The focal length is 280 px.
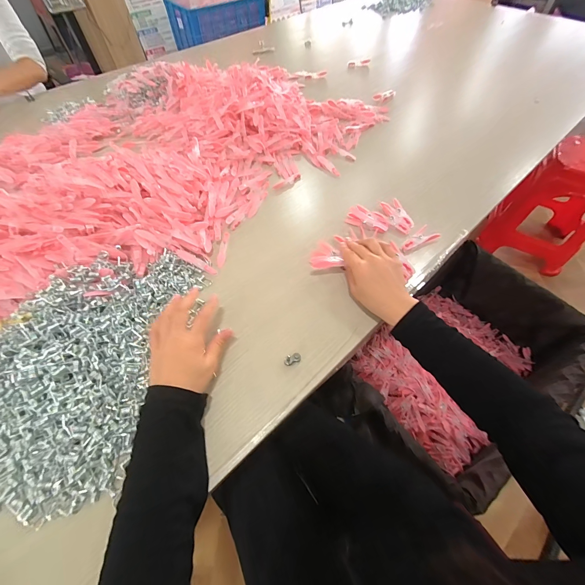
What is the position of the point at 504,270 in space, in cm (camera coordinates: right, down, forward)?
(66.6, -7.0, 89.1)

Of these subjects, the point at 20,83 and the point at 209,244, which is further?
the point at 20,83

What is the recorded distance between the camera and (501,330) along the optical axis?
3.323ft

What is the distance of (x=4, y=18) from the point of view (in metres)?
0.79

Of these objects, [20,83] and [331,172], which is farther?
[20,83]

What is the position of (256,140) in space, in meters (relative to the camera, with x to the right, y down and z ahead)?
(-0.083, -0.349, 0.652)

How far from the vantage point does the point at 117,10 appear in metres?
1.88

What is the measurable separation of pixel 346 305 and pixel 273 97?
0.56 meters

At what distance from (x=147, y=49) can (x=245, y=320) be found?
270.2cm

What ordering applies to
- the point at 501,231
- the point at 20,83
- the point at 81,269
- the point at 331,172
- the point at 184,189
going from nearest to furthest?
the point at 81,269 < the point at 184,189 < the point at 331,172 < the point at 20,83 < the point at 501,231

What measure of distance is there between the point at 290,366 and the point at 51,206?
496 millimetres

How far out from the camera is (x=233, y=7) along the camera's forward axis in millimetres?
1852

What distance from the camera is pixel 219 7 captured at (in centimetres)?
182.5

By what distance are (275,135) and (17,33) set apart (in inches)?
33.45

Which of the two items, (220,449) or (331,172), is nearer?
(220,449)

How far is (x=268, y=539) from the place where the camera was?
0.44 meters

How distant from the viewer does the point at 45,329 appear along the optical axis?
375mm

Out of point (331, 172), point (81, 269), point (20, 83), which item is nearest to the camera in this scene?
point (81, 269)

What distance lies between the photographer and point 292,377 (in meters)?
0.39

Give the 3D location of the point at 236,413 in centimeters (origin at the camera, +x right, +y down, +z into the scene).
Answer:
(-7.3, 15.8, 36.9)

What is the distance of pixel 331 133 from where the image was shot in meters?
0.69

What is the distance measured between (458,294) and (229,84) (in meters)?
1.01

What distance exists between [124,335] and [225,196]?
1.008 ft
